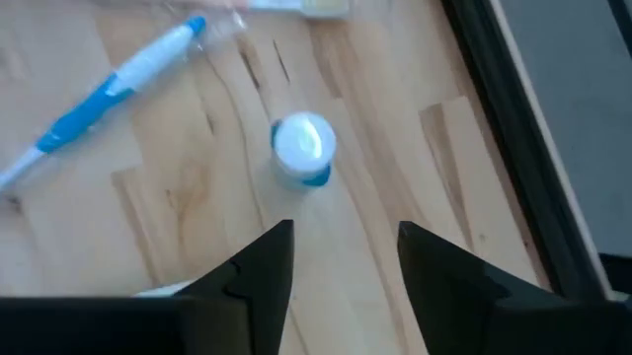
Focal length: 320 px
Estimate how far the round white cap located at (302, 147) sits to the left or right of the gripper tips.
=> 0.016 meters left.
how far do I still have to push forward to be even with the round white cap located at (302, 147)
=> 0.017 meters.
